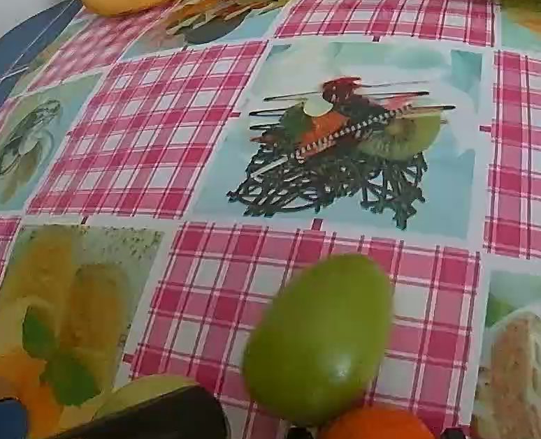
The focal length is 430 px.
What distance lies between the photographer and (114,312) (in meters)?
0.173

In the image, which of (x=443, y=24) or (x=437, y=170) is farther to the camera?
(x=443, y=24)

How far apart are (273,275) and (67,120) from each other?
210 mm

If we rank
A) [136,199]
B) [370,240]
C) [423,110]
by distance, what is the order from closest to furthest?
[370,240]
[423,110]
[136,199]

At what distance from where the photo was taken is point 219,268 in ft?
0.544

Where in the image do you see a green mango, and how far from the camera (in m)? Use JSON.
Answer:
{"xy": [321, 337], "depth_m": 0.103}

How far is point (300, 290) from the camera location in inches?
4.49

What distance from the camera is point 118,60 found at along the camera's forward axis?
29.3 centimetres

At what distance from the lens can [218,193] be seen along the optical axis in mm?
187

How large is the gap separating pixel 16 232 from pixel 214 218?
0.141 metres

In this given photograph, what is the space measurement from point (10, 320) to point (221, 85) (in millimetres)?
165

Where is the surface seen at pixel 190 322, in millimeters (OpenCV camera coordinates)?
(-31, 37, 158)

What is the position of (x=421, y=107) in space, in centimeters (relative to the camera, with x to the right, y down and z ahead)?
(6.4, -5.3, 18.1)

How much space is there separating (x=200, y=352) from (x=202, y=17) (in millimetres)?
244

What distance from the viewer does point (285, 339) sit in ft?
0.347

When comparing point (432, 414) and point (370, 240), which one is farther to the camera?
point (370, 240)

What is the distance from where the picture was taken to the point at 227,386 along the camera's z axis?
0.140 metres

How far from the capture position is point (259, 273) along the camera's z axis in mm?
159
